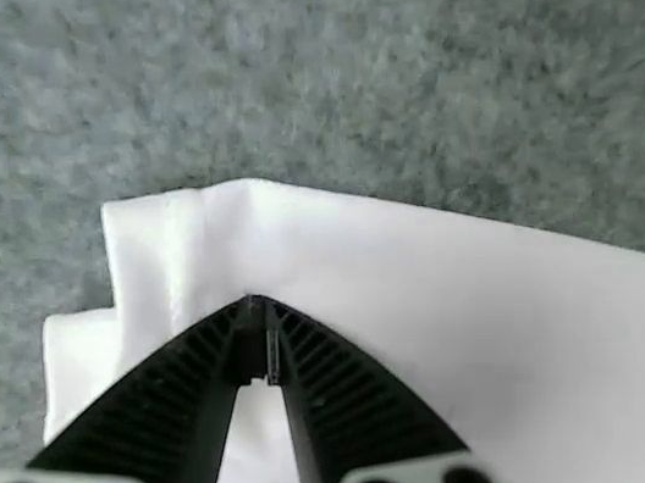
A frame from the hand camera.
more distant: the point at (7, 481) or the point at (165, 175) = point at (165, 175)
direct distance the point at (37, 289)–the point at (233, 227) (centimeters) = 4
the point at (37, 289) distance to camera (centimeters) = 12
